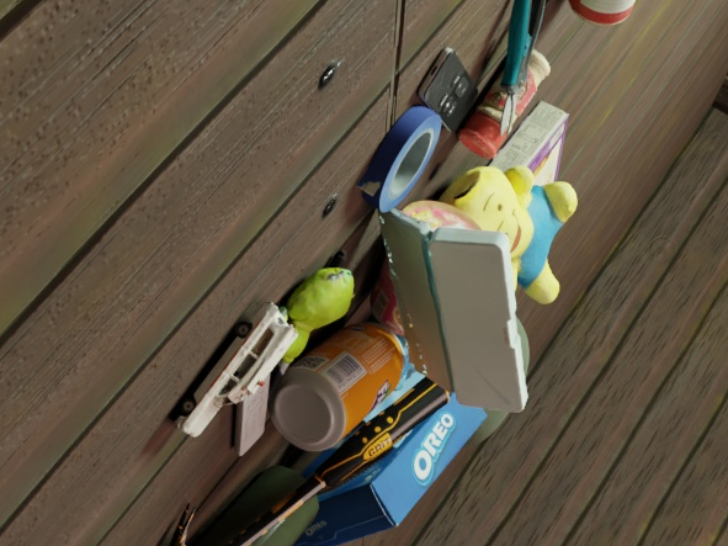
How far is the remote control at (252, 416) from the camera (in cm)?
95.6
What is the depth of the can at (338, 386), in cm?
104.1
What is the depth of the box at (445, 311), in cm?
99.7
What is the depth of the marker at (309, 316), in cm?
96.2
